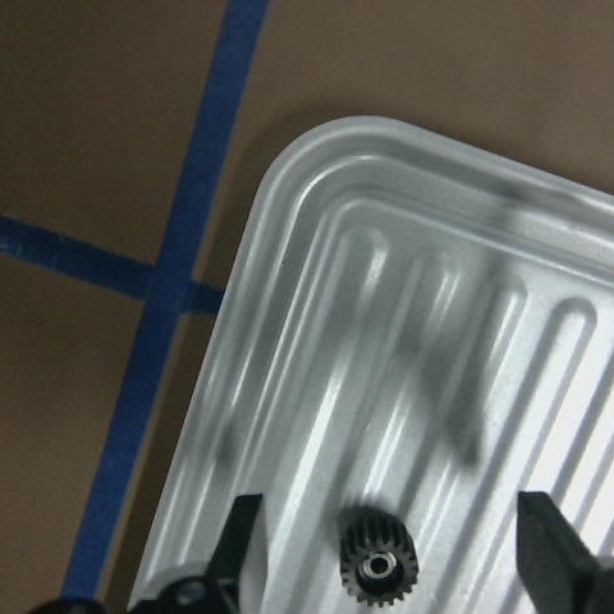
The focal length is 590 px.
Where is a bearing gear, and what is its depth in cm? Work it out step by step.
Position in the image: (377, 557)
Endpoints: (340, 557), (416, 557)
Span in pixels = 416 - 340 = 76 px
Real span ~ 2.1 cm
Distance = focal length * real span / span in pixels = 590 * 2.1 / 76 = 16.3 cm
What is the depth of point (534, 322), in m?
0.161
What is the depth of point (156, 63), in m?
0.151
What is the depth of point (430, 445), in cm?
16.7
